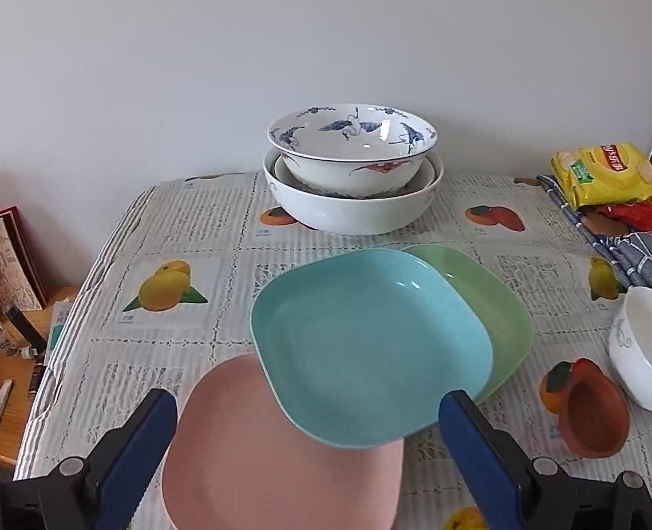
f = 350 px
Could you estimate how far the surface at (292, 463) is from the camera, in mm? 198
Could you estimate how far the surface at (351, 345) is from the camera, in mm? 237
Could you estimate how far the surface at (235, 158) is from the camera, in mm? 480
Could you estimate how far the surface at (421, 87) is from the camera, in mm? 432
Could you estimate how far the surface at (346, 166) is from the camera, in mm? 305
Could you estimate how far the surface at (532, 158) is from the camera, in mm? 496
